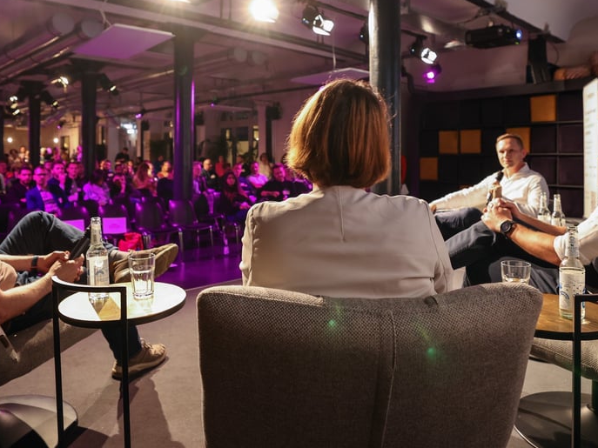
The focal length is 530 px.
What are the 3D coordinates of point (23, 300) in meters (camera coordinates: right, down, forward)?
(-1.11, 0.31, 2.09)

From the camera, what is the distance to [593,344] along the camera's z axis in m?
2.05

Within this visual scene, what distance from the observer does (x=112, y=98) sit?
18.3 meters

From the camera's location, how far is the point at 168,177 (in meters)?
10.6

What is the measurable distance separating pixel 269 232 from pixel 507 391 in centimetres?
70

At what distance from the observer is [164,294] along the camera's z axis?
2.18 m

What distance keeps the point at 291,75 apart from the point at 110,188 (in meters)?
5.61

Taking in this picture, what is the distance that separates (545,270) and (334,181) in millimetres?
1929

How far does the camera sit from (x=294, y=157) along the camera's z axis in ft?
5.12

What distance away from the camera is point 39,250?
9.42ft

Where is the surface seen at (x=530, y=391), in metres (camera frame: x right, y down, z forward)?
(1.25, 0.90, 2.86)

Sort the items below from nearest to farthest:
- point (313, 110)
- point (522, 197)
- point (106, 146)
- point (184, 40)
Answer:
point (313, 110) → point (522, 197) → point (184, 40) → point (106, 146)

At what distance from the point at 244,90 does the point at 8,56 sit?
6764 millimetres

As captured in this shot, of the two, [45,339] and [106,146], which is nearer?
[45,339]

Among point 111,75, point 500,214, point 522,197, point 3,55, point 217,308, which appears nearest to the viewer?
point 217,308

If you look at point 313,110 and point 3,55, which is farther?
point 3,55

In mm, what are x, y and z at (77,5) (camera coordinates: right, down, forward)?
(-2974, -2923, 7055)

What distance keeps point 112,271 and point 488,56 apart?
10.4 metres

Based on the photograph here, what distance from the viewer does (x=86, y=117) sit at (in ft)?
38.9

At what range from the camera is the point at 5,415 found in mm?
2385

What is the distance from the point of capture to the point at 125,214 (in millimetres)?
6403

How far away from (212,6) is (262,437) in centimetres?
778

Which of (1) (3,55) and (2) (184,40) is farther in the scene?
(1) (3,55)
